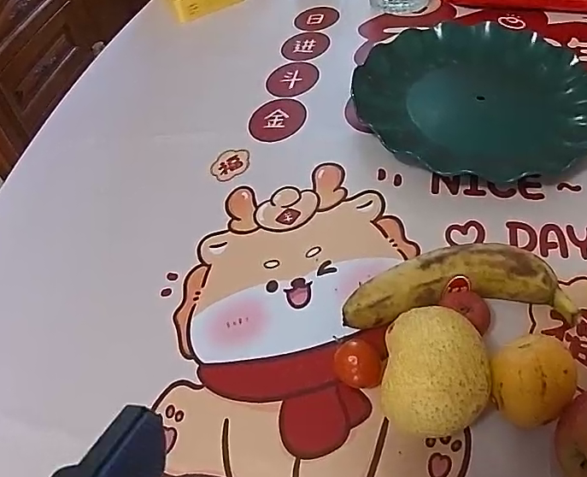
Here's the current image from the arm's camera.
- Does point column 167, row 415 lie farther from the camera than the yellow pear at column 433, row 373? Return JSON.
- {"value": true}
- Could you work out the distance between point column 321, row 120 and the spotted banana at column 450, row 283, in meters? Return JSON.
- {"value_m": 0.226}
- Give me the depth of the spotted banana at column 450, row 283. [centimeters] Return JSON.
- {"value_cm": 31.9}
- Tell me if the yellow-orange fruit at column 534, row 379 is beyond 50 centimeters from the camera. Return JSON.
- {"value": false}
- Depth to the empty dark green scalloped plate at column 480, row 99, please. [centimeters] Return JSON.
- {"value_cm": 45.6}
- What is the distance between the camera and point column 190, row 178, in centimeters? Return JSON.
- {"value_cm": 46.6}
